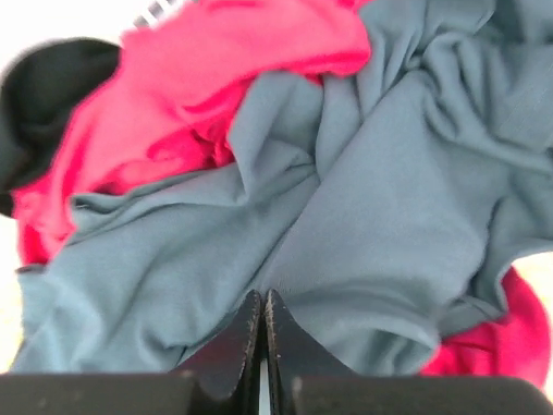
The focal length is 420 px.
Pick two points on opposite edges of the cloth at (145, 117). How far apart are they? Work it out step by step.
True size ≈ 18.4 cm
Edges: (14, 197), (335, 3)
Apparent size = √((335 − 14)² + (197 − 3)²) = 375 px
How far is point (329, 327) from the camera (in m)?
0.158
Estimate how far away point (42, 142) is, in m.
0.201
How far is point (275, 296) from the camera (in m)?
0.136
